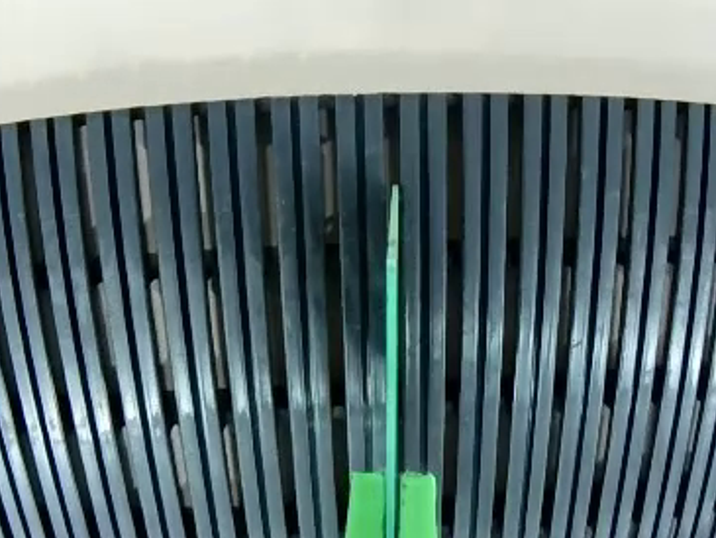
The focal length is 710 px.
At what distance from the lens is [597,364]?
193 mm

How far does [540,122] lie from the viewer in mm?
174

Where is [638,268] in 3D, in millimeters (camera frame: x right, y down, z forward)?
(78, -1, 185)

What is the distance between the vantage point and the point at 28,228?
17.7cm

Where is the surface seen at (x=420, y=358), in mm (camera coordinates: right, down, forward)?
(17, 24, 191)

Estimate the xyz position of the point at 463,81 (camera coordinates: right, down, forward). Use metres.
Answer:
(0.029, -0.053, 0.192)

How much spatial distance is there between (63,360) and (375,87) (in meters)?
0.116

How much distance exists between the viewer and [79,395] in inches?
7.37

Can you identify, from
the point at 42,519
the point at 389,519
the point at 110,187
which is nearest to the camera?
the point at 389,519

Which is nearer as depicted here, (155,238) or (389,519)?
(389,519)

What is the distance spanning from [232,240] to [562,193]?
0.086 m

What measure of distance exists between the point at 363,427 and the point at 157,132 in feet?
0.320

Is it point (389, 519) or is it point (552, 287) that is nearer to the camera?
point (389, 519)

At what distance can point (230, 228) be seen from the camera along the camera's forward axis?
0.178 metres

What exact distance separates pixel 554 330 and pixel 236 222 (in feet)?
0.299

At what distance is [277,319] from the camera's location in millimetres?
189

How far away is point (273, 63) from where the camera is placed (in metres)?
0.188

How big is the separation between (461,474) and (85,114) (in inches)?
5.71

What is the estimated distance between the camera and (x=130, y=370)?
0.186 meters

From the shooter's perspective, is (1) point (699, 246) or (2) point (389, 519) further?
(1) point (699, 246)

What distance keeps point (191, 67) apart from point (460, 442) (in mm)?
130

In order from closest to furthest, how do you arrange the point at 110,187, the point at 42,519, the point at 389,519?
the point at 389,519 → the point at 110,187 → the point at 42,519

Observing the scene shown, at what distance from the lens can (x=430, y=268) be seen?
0.602 feet
